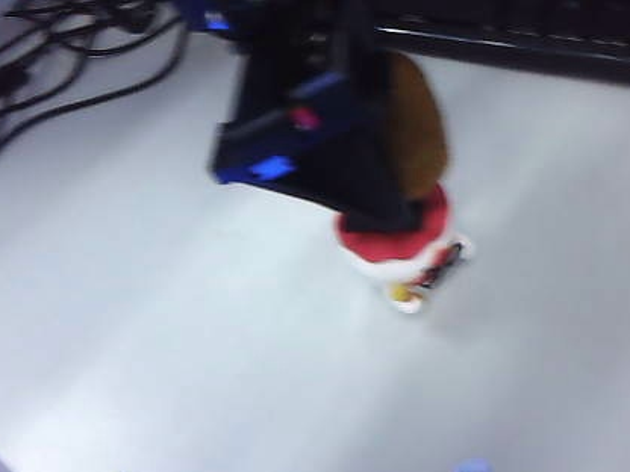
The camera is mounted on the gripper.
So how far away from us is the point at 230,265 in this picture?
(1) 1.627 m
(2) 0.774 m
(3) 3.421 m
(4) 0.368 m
4

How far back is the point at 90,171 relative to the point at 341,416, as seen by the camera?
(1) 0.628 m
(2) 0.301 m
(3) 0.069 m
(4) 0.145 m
4

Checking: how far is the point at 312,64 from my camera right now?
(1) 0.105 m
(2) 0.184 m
2

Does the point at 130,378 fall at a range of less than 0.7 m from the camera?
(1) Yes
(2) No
1

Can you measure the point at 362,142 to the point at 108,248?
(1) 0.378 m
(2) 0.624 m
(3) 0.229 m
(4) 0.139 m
3

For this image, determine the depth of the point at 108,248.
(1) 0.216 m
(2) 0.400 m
2

